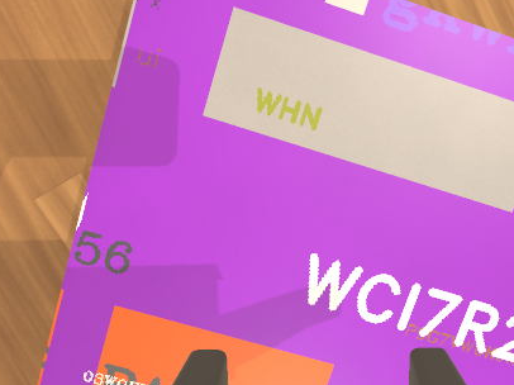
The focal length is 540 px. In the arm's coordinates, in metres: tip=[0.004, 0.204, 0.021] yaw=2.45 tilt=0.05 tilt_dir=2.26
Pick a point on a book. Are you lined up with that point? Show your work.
Book: at (336, 220)
Going straight down, the gripper lands at: (308, 282)
Offset right in the image ≈ 0.007 m
Offset up in the image ≈ 0.018 m
Image right, in the arm's axes = (cos(yaw), sin(yaw)) = (cos(2.45), sin(2.45)) = (-0.770, 0.638)
Image up, in the arm's axes = (-sin(yaw), cos(yaw)) = (-0.638, -0.770)
Move = offset right · image right + offset up · image up = 0.007 · (-0.770, 0.638) + 0.018 · (-0.638, -0.770) = (-0.017, -0.009) m
Target = tip + move = (0.004, 0.204) + (-0.017, -0.009) = (-0.013, 0.195) m
Length of the move = √((-0.017)² + (-0.009)²) = 0.019 m
Lined up (within 0.02 m)? 0.019 < 0.02, so yes
